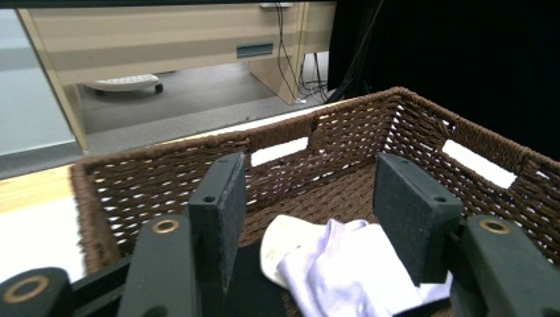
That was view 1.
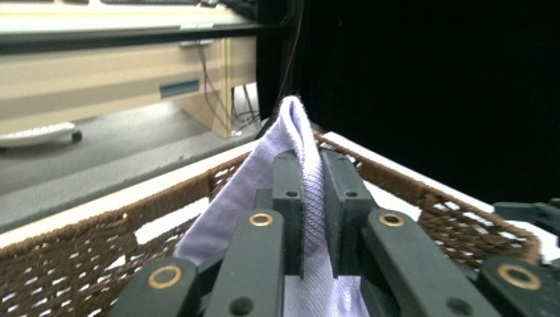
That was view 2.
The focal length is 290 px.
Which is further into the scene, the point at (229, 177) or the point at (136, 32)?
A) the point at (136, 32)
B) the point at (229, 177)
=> A)
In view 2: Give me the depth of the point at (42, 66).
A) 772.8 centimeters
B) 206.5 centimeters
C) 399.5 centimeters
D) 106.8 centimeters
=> D)
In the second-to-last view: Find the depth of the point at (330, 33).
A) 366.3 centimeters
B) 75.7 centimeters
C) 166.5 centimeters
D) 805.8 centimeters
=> C)
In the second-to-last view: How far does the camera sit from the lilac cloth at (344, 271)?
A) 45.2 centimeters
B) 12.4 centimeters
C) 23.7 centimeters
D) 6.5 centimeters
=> C)
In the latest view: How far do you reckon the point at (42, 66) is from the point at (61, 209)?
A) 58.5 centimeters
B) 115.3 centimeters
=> A)
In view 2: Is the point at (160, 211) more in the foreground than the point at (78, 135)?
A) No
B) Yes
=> B)
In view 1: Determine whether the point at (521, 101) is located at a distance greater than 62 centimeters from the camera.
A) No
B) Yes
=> B)
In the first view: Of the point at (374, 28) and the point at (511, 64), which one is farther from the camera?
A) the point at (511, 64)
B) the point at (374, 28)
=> B)
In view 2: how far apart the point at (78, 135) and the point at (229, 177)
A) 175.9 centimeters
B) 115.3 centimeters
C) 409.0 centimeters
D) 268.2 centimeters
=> A)
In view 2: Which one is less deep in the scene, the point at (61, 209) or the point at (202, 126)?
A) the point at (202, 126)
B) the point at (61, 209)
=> B)
